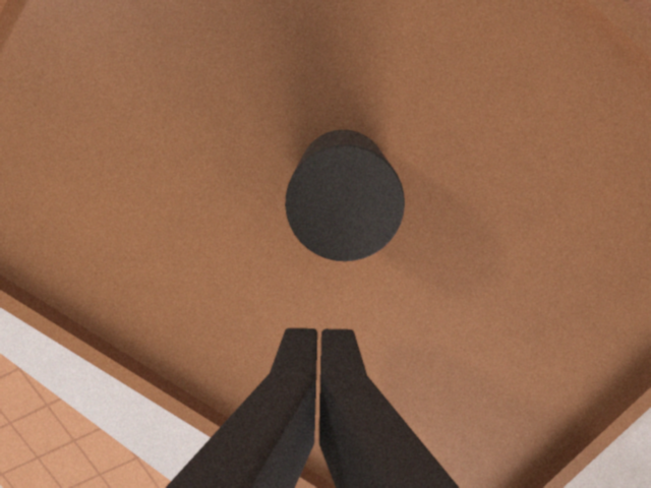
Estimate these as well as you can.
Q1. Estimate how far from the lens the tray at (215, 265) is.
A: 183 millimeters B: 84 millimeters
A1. A

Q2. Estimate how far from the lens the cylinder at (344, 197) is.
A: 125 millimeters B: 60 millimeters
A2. A

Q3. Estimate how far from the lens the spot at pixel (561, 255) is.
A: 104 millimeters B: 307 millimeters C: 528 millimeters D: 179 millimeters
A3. D

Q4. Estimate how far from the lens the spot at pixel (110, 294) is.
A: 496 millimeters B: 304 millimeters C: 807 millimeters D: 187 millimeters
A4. D

